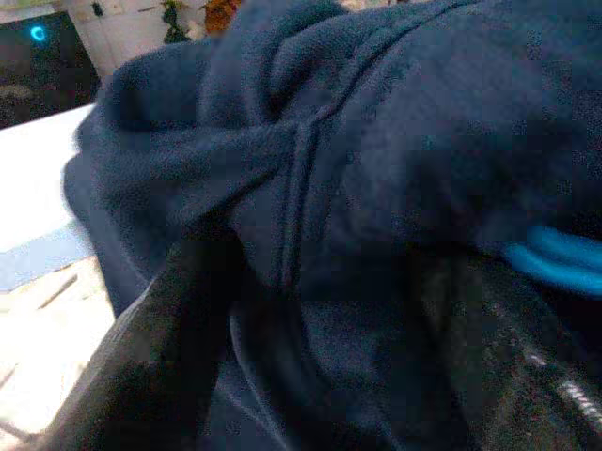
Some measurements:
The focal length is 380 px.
How far into the scene is the spot at pixel (356,110), counting from the camera in cm? No need to be exact. Use a full sentence. Answer: The picture puts the spot at pixel (356,110) at a depth of 7 centimeters.
Please tell me the depth of the spot at pixel (367,233) as seen from the camera. [cm] No need to be exact. Use a full sentence. Answer: The distance from the camera to the spot at pixel (367,233) is 8 centimeters.
how far away is the spot at pixel (356,110) from the spot at pixel (219,320)
[cm] No need to be exact. Use a full sentence. Answer: In the real scene, the spot at pixel (219,320) and the spot at pixel (356,110) are separated by 5 centimeters, point to point.
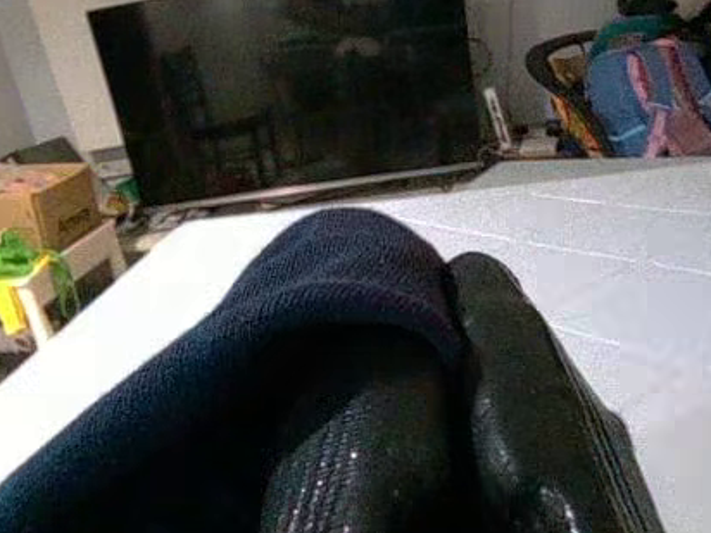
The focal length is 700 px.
How far into the scene is the cloth @ (320,263), counting from the camera in cm? No need to be exact. Use a full sentence. Answer: The picture puts the cloth @ (320,263) at a depth of 8 centimeters.
Please tell me the depth of the spot at pixel (687,456) as seen from the camera. [cm] No need to be exact. Use a full sentence. Answer: The distance from the camera to the spot at pixel (687,456) is 29 centimeters.
how far away is the spot at pixel (437,407) from the cloth @ (320,263)
[cm] No need to be exact. Use a full sentence. Answer: In the real scene, the cloth @ (320,263) and the spot at pixel (437,407) are separated by 2 centimeters, point to point.
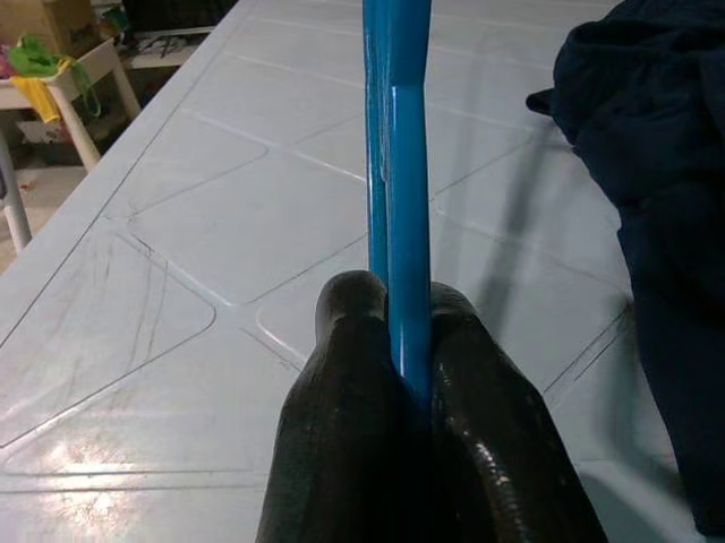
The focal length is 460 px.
How far into the scene is the spot at pixel (322,441), counting from the camera in cm? No need to be exact. Use a full sentence. Answer: The picture puts the spot at pixel (322,441) at a depth of 6 centimeters.
Please tell me the depth of the spot at pixel (432,322) as seen from the camera. [cm] No need to be exact. Use a full sentence. Answer: The distance from the camera to the spot at pixel (432,322) is 7 centimeters.
how far away is the spot at pixel (432,322) from the spot at pixel (607,206)
[cm] No need to be exact. Use a full sentence. Answer: In the real scene, the spot at pixel (607,206) and the spot at pixel (432,322) are separated by 19 centimeters, point to point.
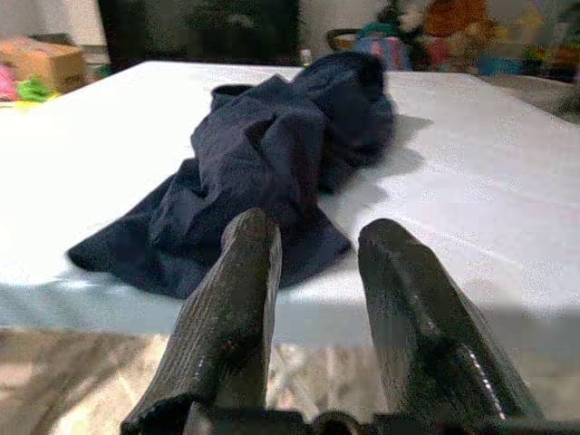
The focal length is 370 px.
How far into the scene is the spot at pixel (93,385), counting from the camera in cm? No need to be exact. Use a full sentence. Answer: The picture puts the spot at pixel (93,385) at a depth of 88 centimeters.
Please tell me the depth of the dark cloth @ (263,154) as seen from the camera. [cm] No need to be exact. Use a full sentence. Answer: The distance from the camera to the dark cloth @ (263,154) is 25 centimeters.
how far away is the spot at pixel (220,156) from the dark cloth @ (263,154)
[cm] No need to be exact. Use a full sentence. Answer: In the real scene, the dark cloth @ (263,154) and the spot at pixel (220,156) are separated by 3 centimeters, point to point.
